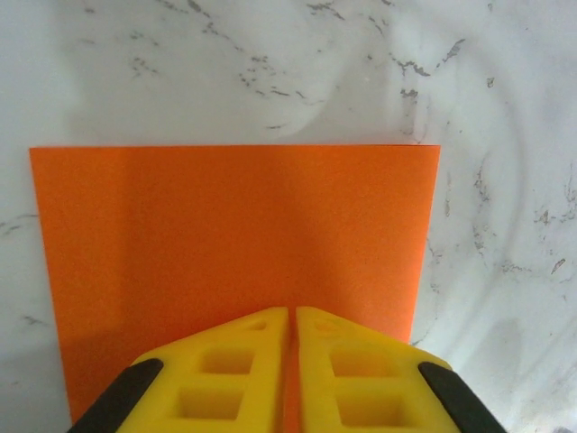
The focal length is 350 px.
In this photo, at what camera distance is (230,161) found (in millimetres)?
71

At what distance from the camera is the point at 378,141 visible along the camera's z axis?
0.094 metres

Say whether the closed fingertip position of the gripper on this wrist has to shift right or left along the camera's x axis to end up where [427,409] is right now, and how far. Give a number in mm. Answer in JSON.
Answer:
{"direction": "right", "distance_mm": 19}

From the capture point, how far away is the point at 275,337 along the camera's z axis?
72mm

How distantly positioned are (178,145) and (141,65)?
15 mm

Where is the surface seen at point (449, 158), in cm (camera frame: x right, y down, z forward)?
(5.2, -1.8, 11.3)

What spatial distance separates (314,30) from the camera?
76 mm

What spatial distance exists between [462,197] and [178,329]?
0.101m

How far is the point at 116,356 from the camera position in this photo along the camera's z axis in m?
0.069

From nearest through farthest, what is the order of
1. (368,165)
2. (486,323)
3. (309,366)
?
(309,366)
(368,165)
(486,323)

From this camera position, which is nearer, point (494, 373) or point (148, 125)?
point (148, 125)

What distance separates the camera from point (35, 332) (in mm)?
61

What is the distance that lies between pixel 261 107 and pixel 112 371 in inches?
2.41

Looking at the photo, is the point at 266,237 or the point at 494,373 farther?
the point at 494,373

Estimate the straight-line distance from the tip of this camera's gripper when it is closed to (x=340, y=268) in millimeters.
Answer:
20

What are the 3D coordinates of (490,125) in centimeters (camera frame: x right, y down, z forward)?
(7.0, -3.1, 12.1)

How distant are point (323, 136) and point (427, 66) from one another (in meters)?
0.040

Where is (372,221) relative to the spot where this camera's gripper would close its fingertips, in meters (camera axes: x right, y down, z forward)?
(0.023, -0.028, 0.002)

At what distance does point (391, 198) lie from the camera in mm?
99

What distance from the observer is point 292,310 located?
0.298 feet

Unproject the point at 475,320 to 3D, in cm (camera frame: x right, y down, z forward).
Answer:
(8.1, 4.5, 15.0)

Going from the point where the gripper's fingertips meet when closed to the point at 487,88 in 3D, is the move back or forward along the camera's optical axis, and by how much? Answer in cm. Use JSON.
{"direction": "forward", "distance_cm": 2.0}

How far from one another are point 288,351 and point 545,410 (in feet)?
0.835

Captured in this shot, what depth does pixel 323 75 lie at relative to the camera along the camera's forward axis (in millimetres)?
80

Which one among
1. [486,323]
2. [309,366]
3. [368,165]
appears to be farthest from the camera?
[486,323]

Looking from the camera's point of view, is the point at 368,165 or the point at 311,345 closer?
the point at 311,345

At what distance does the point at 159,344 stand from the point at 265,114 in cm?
5.3
